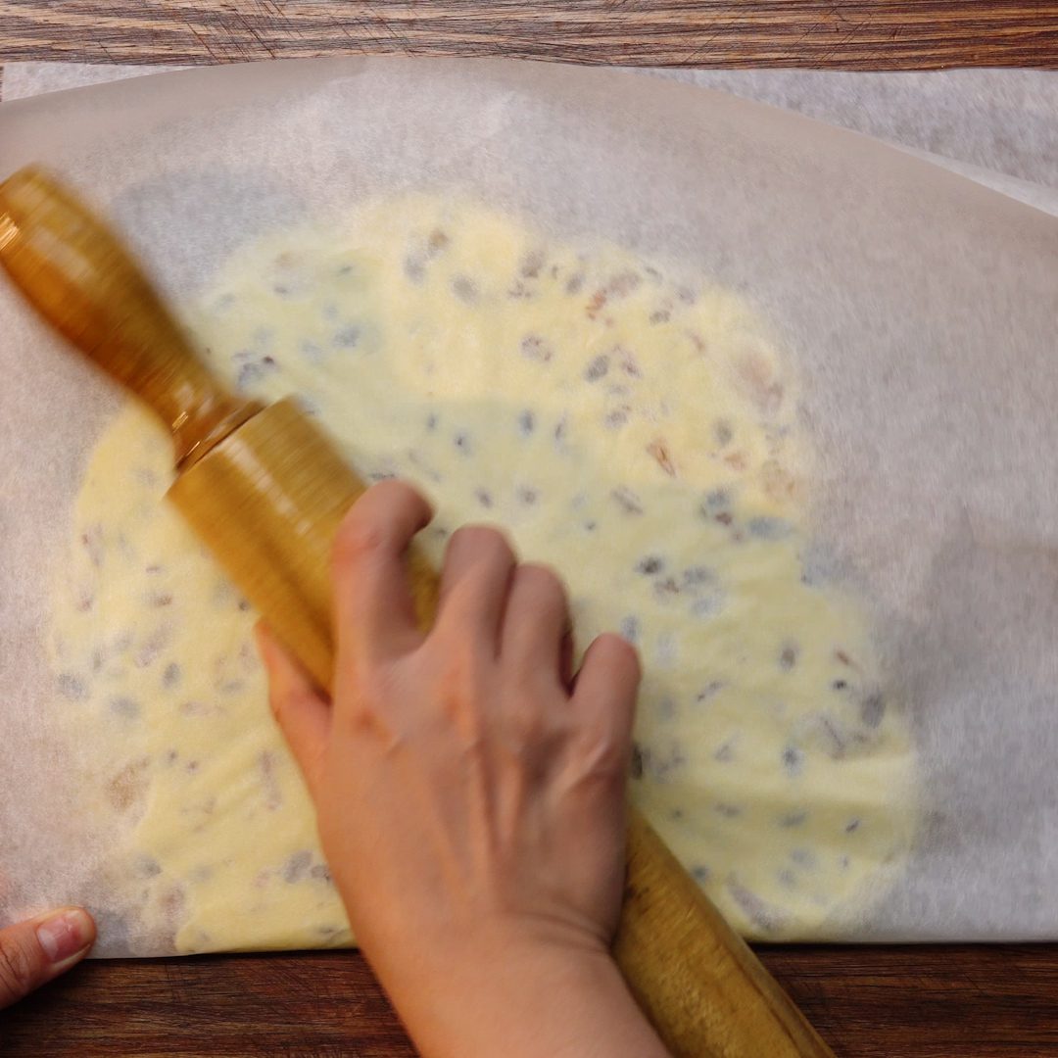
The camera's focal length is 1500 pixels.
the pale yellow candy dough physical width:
24.0 cm
